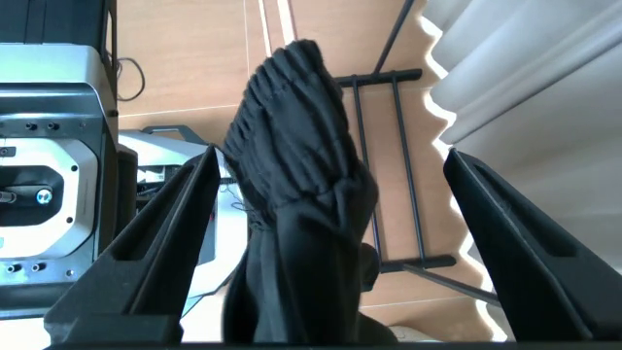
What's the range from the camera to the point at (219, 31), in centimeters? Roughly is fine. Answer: Roughly 134 centimeters
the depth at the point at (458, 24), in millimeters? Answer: Roughly 1140 millimeters
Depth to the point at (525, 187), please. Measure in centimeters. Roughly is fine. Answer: Roughly 88 centimeters
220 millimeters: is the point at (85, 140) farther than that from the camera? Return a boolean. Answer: True
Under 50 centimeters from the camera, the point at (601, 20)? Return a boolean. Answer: False
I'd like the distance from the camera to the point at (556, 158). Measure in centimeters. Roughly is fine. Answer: Roughly 79 centimeters
